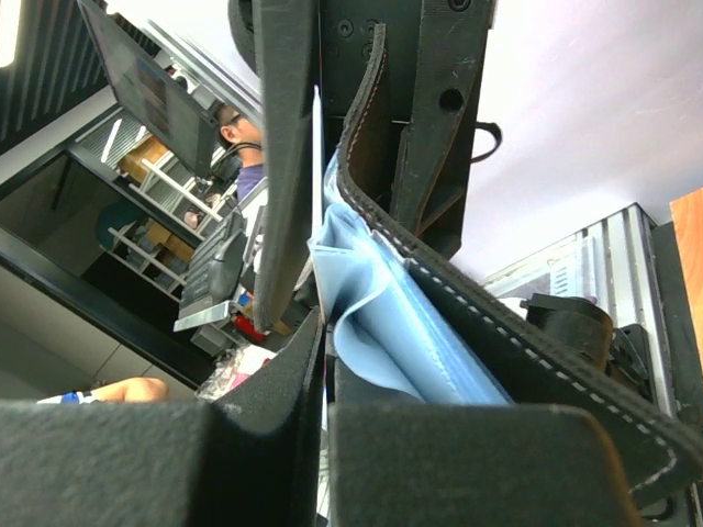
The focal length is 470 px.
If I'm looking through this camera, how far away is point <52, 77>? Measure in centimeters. 377.7 cm.
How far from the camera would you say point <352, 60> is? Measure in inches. 6.4 in.
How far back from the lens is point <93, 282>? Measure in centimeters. 414.5 cm.
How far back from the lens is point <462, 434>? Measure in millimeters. 33 mm.
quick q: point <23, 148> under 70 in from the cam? Nope.
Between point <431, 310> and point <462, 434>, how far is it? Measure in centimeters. 5.6 cm.
